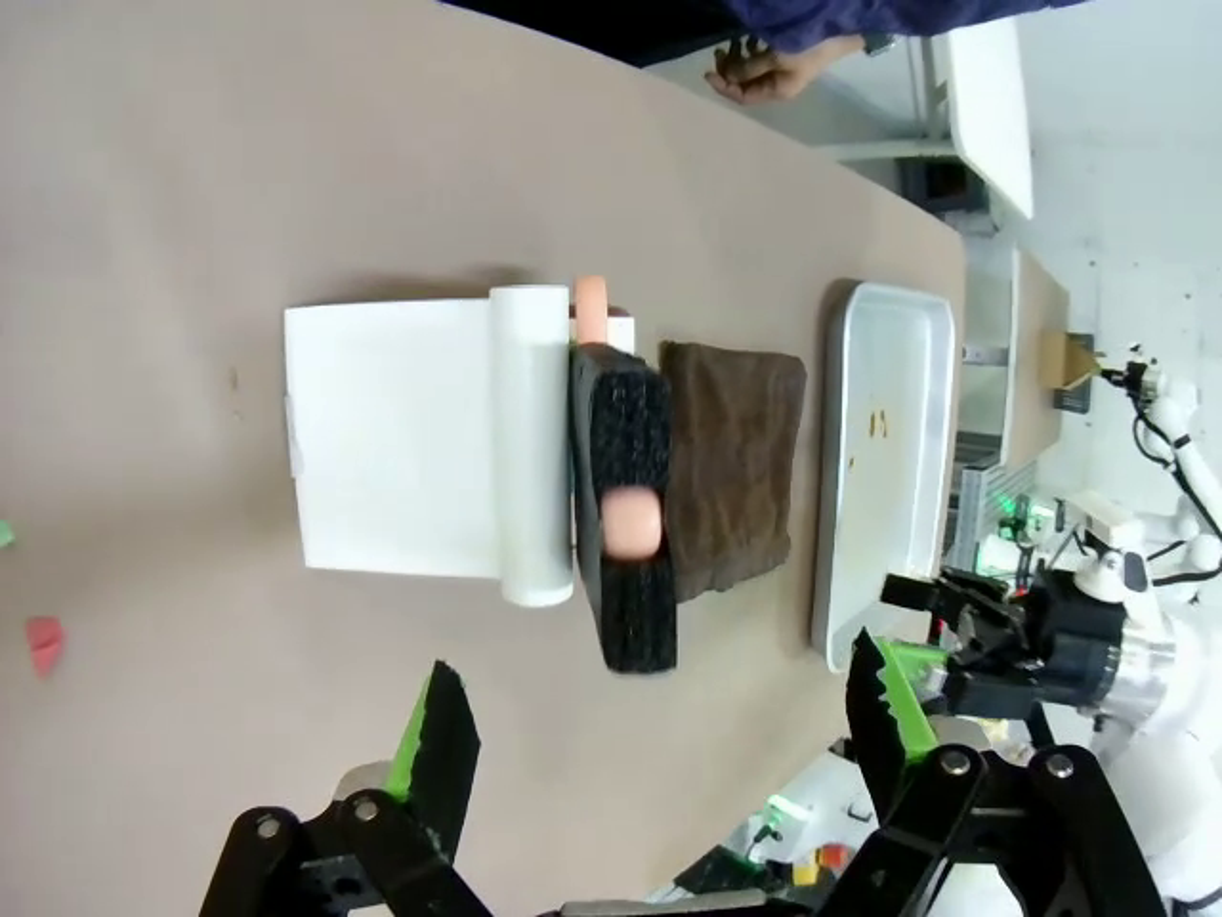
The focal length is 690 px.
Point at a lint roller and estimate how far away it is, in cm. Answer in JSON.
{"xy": [533, 440], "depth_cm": 22.4}
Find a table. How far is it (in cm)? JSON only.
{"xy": [287, 170], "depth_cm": 22.3}
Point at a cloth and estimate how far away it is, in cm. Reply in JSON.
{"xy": [734, 469], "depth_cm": 46.2}
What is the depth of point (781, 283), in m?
0.49
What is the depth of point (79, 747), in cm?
19.3
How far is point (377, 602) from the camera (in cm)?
29.1
